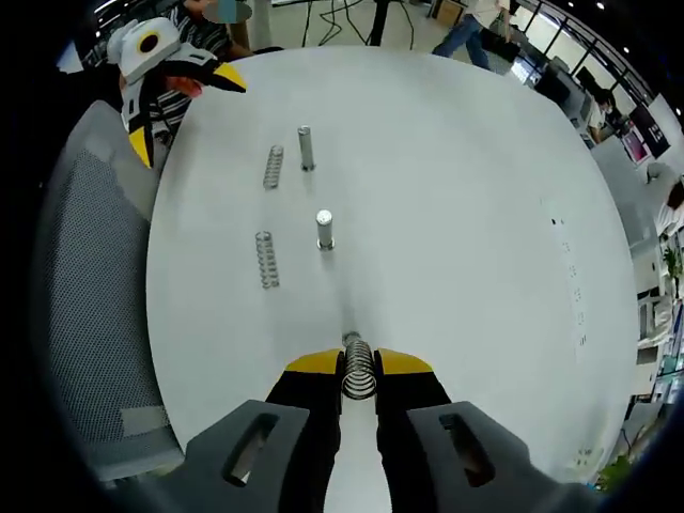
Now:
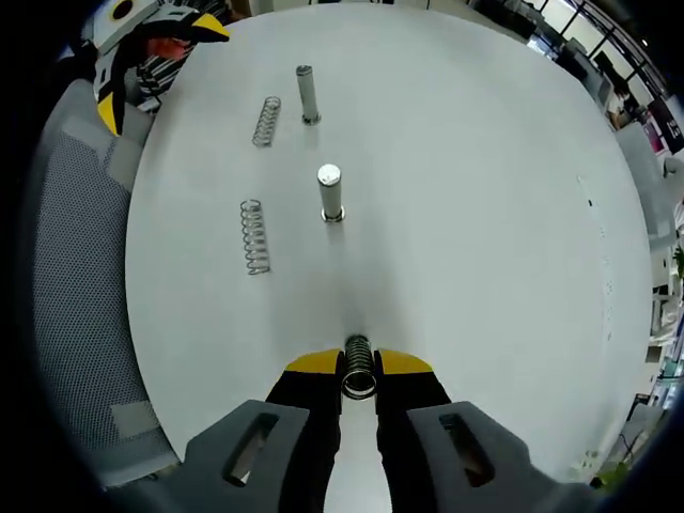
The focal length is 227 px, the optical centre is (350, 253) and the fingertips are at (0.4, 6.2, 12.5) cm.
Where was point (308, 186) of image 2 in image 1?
[306, 222]
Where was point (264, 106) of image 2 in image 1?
[270, 154]
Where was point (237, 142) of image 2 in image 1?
[248, 182]
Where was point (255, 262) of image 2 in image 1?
[268, 279]
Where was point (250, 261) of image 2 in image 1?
[264, 278]
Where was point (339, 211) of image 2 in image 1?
[330, 241]
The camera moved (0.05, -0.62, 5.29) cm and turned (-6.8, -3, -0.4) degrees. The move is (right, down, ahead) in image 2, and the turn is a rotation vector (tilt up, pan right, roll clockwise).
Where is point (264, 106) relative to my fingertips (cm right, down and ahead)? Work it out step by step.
Same point in image 1: (270, 154)
Lens distortion: too large to triangulate
Depth by eye ~ 17.3 cm
Right of the camera ~ -8.3 cm
Down from the camera ~ -14.1 cm
Offset = (right, down, depth) - fingertips = (-8.3, -14.1, 17.3) - (0.4, 6.2, 12.5) = (-8.7, -20.3, 4.8) cm
Between the fingers? no
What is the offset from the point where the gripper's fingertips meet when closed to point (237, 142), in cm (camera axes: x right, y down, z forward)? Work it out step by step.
Same point in image 1: (248, 182)
Lens distortion: too large to triangulate
Depth by eye ~ 16.5 cm
Right of the camera ~ -10.0 cm
Down from the camera ~ -9.8 cm
Offset = (right, down, depth) - fingertips = (-10.0, -9.8, 16.5) - (0.4, 6.2, 12.5) = (-10.4, -16.0, 4.0) cm
Between the fingers? no
